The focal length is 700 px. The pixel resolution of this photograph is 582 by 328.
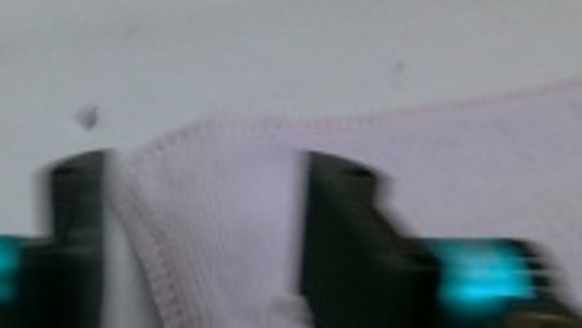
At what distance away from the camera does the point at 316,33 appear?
19.5 cm

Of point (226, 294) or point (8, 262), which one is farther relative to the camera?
point (226, 294)

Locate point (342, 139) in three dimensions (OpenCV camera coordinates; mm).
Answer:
(11, -6, 173)

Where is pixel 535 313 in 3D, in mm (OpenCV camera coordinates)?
(24, 15, 79)

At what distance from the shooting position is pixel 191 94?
0.555 ft

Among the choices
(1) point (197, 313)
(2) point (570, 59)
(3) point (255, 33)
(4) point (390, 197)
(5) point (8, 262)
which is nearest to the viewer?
(5) point (8, 262)

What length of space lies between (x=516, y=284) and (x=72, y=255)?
0.161 ft

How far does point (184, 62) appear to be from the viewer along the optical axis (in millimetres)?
176

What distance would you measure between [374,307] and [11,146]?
0.315ft

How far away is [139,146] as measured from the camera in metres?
0.15

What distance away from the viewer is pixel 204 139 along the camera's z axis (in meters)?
0.16

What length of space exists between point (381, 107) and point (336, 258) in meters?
0.10

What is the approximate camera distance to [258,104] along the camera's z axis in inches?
6.80

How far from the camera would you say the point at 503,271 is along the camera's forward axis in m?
0.09

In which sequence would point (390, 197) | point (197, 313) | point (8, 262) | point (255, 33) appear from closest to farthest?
point (8, 262)
point (197, 313)
point (390, 197)
point (255, 33)

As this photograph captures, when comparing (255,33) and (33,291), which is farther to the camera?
(255,33)

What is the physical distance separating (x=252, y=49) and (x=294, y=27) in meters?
0.02

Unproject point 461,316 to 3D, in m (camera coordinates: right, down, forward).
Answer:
(0.018, 0.017, 0.081)

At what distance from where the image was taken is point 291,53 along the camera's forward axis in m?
0.19

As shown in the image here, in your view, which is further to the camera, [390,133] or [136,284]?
[390,133]

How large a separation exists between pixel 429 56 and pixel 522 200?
0.05 meters

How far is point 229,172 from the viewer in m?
0.15

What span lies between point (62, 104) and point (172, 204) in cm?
4.0
